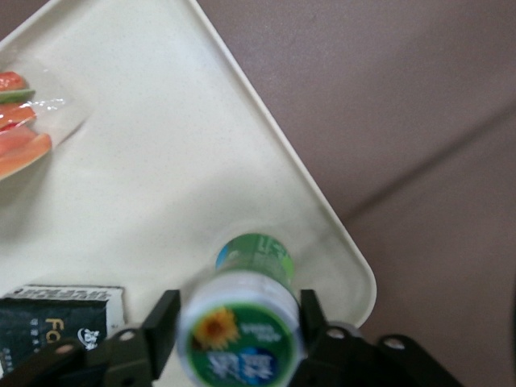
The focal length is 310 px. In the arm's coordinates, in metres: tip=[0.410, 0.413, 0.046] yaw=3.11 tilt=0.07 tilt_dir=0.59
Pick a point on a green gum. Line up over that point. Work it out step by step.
Green gum: at (241, 345)
Spot straight below the gripper: (242, 300)
Offset right in the image ≈ 0.004 m
Offset up in the image ≈ -0.002 m
Image right, in the arm's axes = (cos(yaw), sin(yaw)) = (cos(3.11), sin(3.11)) = (-1.000, 0.032)
Image up, in the arm's axes = (-sin(yaw), cos(yaw)) = (-0.032, -1.000)
Move = offset right × image right + offset up × image up = 0.004 × (-1.000, 0.032) + (-0.002) × (-0.032, -1.000) = (-0.004, 0.002) m
New position = tip + move = (0.410, 0.413) + (-0.004, 0.002) = (0.406, 0.415) m
Distance to move = √((-0.004)² + 0.002²) = 0.004 m
Already lined up (within 0.02 m)? 0.004 < 0.02, so yes
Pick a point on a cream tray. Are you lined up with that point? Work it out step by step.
Cream tray: at (161, 145)
Spot straight below the gripper: (242, 300)
Offset right in the image ≈ -0.054 m
Offset up in the image ≈ 0.077 m
Image right, in the arm's axes = (cos(yaw), sin(yaw)) = (cos(3.11), sin(3.11)) = (-1.000, 0.032)
Image up, in the arm's axes = (-sin(yaw), cos(yaw)) = (-0.032, -1.000)
Move = offset right × image right + offset up × image up = -0.054 × (-1.000, 0.032) + 0.077 × (-0.032, -1.000) = (0.052, -0.079) m
New position = tip + move = (0.410, 0.413) + (0.052, -0.079) = (0.462, 0.334) m
Distance to move = √(0.052² + (-0.079)²) = 0.095 m
Lined up (within 0.02 m)? 0.095 ≥ 0.02, so no
